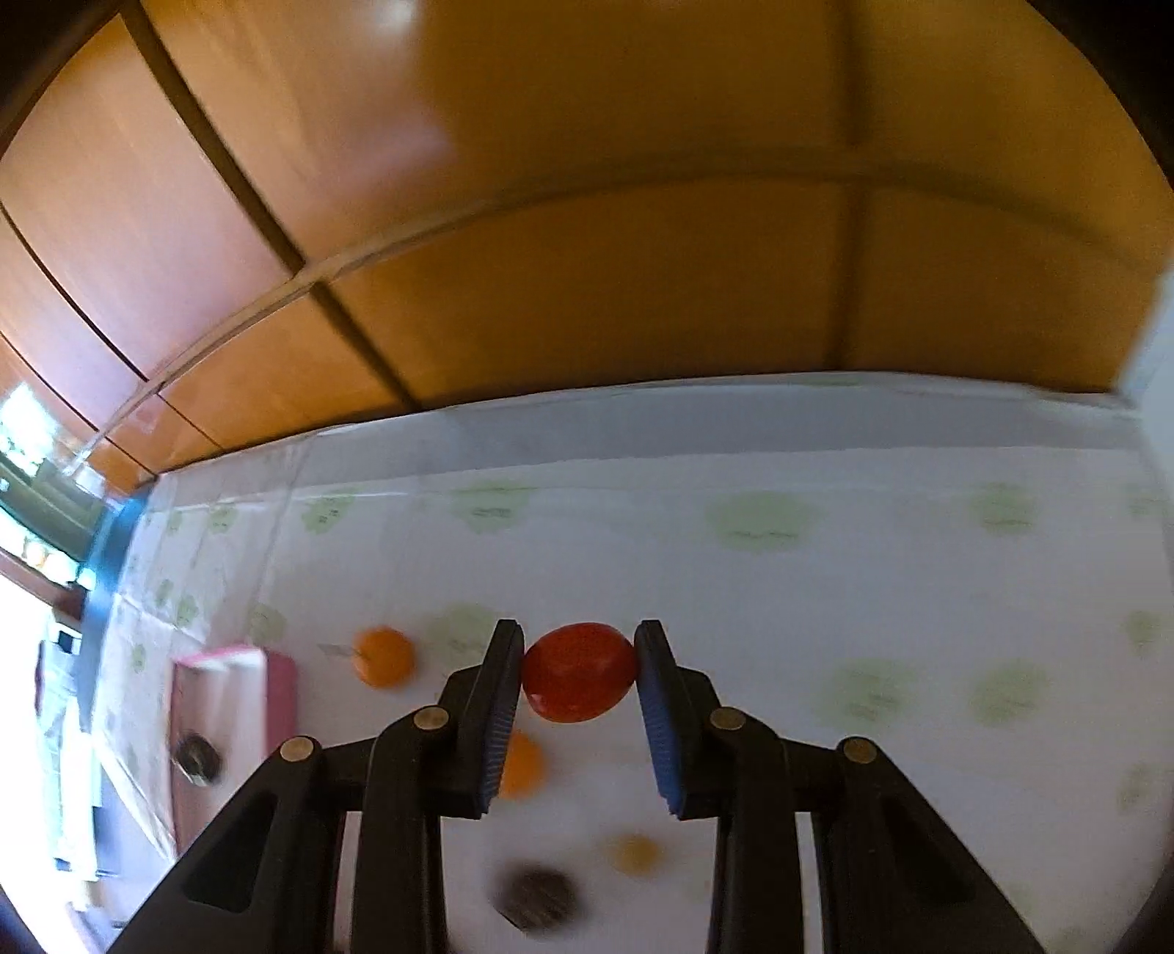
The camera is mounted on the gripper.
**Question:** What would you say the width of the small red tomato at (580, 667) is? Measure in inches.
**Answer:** approx. 1.1 inches

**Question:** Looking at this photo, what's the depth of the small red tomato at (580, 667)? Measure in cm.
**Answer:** approx. 10.2 centimetres

